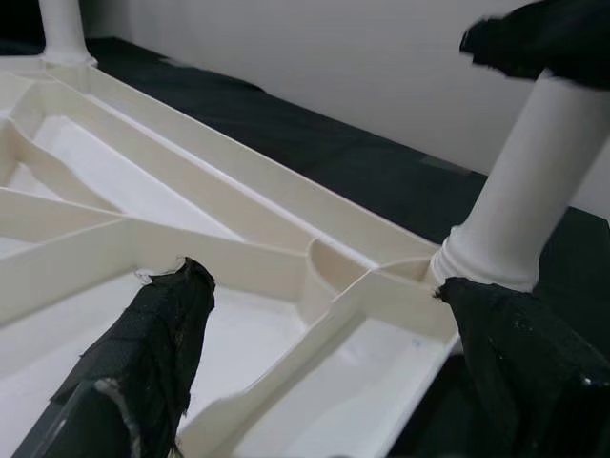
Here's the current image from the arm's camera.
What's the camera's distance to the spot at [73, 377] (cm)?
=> 6.0
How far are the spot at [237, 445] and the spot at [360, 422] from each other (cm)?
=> 4.9
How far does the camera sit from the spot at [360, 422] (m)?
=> 0.155
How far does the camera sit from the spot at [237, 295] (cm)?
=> 21.2
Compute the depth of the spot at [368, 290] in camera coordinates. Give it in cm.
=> 19.8
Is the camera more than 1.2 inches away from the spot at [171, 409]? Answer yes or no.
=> yes
